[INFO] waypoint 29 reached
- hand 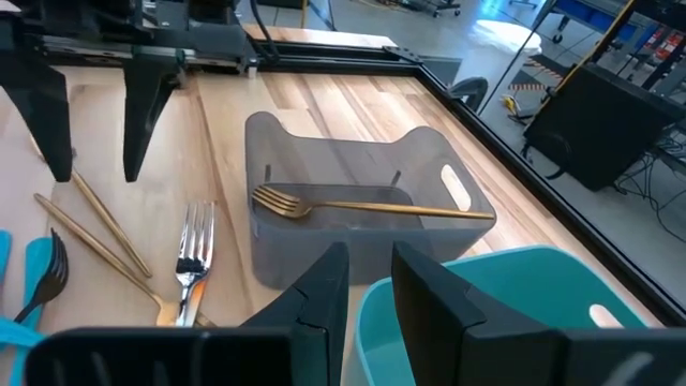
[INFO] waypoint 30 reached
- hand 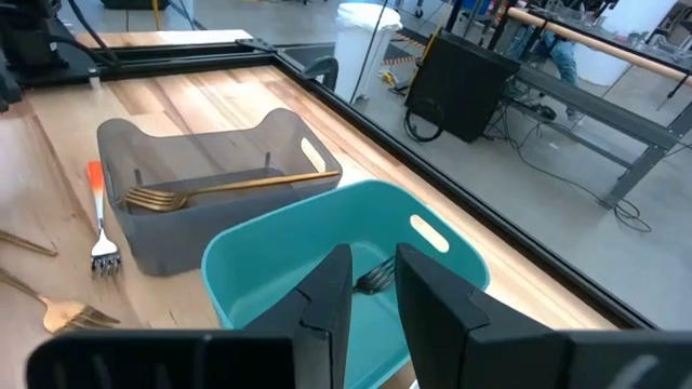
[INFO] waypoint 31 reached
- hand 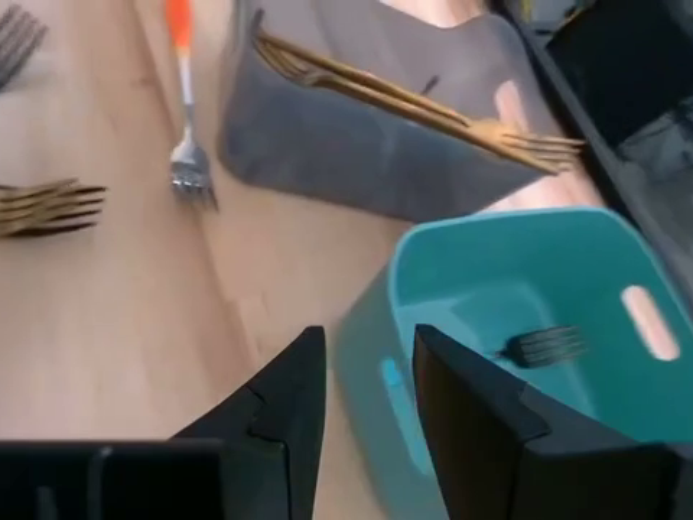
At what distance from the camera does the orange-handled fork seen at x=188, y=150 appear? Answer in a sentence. The orange-handled fork seen at x=188, y=150 appears at a camera distance of 0.260 metres.
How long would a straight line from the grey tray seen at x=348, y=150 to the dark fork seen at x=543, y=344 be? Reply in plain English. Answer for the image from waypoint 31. Straight-line distance, the grey tray seen at x=348, y=150 to the dark fork seen at x=543, y=344: 0.184 metres.
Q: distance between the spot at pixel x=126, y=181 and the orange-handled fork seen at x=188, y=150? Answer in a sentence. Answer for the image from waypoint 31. A straight line from the spot at pixel x=126, y=181 to the orange-handled fork seen at x=188, y=150 would be 0.040 metres long.
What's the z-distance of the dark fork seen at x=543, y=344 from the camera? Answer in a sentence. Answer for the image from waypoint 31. The depth at the dark fork seen at x=543, y=344 is 0.315 metres.
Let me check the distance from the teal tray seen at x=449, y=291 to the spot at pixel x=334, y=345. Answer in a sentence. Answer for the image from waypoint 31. The estimated distance from the spot at pixel x=334, y=345 to the teal tray seen at x=449, y=291 is 0.090 metres.
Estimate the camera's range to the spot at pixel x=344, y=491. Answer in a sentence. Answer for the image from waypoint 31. The distance from the camera to the spot at pixel x=344, y=491 is 0.221 metres.
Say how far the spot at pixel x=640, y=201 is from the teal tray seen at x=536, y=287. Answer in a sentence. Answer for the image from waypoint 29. In the real scene, the spot at pixel x=640, y=201 and the teal tray seen at x=536, y=287 are separated by 2.551 metres, point to point.
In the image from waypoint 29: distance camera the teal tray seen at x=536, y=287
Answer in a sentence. Along the camera's viewing axis, the teal tray seen at x=536, y=287 is 0.286 metres out.
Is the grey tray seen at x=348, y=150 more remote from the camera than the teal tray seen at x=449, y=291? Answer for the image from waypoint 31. No.
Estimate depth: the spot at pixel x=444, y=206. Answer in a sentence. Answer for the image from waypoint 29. The camera sees the spot at pixel x=444, y=206 at a depth of 0.384 metres.
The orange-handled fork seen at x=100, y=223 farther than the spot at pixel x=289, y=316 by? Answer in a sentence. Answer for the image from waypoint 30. Seen from the camera, the orange-handled fork seen at x=100, y=223 lies further off than the spot at pixel x=289, y=316 by about 0.263 metres.
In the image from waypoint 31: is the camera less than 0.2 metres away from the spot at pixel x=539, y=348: No.
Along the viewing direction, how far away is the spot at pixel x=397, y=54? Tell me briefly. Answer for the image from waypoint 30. The depth of the spot at pixel x=397, y=54 is 3.603 metres.
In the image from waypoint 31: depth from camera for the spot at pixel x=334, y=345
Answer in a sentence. In camera coordinates, the spot at pixel x=334, y=345 has a depth of 0.252 metres.
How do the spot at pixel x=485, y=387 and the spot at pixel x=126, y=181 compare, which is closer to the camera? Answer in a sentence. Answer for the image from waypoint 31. In the depth comparison of the spot at pixel x=485, y=387 and the spot at pixel x=126, y=181, the closer one is the spot at pixel x=485, y=387.
